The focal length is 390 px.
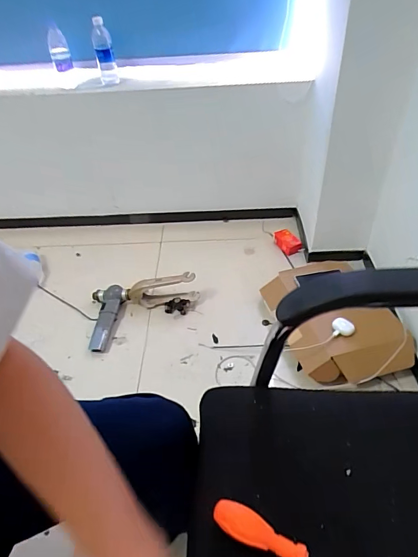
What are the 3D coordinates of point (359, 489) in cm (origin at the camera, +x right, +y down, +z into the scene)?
(18.3, 25.6, 46.9)

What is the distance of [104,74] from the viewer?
1360 millimetres

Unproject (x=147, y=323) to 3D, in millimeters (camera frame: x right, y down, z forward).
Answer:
(-205, 151, 1292)

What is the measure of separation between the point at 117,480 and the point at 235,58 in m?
1.56

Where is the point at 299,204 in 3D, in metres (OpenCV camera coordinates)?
(0.385, -0.316, 1.648)

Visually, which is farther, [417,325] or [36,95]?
[36,95]

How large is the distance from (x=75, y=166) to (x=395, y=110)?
1.29 m

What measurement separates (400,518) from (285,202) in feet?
4.54

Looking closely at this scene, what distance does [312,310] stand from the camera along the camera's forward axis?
462mm

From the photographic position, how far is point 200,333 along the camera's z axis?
48.65 inches

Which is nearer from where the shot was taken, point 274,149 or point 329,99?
point 329,99

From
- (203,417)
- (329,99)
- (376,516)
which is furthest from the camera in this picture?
(329,99)

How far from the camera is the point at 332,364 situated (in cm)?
105.2

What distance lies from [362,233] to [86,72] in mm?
1224

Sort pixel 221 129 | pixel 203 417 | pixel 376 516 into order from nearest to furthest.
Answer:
pixel 376 516 → pixel 203 417 → pixel 221 129

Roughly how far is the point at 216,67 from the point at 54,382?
1.53 m

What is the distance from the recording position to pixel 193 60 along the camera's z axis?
1449 mm

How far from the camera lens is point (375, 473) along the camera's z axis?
1.573ft

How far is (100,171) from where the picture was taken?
1775mm

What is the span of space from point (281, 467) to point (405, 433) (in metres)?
0.17

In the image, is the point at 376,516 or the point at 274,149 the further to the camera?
the point at 274,149

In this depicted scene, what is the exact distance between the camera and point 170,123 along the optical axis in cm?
152.3

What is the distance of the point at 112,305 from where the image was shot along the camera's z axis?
1.32 metres
